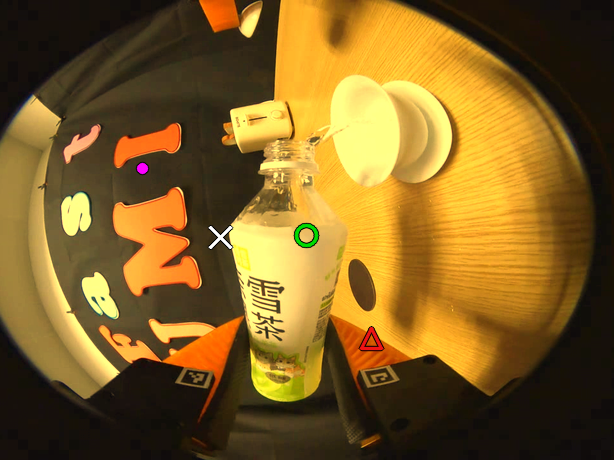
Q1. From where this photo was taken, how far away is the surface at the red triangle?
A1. 10.3 centimetres.

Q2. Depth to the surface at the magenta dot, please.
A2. 52.0 centimetres.

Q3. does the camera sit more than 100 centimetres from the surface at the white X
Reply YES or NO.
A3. NO.

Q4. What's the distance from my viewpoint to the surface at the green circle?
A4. 7.9 centimetres.

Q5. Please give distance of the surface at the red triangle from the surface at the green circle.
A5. 8.5 centimetres.

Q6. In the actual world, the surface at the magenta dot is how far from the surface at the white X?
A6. 42.1 centimetres.

